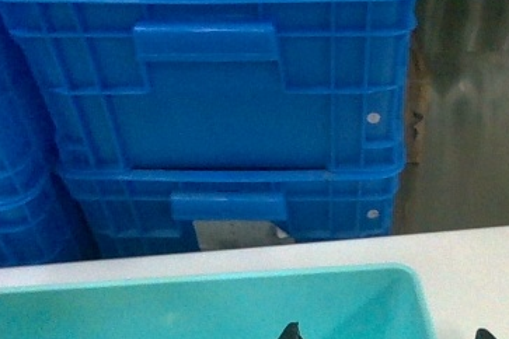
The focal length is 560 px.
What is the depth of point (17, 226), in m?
0.481
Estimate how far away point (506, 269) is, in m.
0.477
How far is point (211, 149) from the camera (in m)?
0.485
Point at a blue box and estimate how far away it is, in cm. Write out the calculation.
Position in the image: (159, 81)
Opposite edges: (52, 117), (414, 16)
Apparent size = sqrt((414 - 52)^2 + (117 - 16)^2) = 376 px
Real size: about 30.3 cm
Depth = focal length * real size / apparent size = 560 * 30.3 / 376 = 45.1 cm
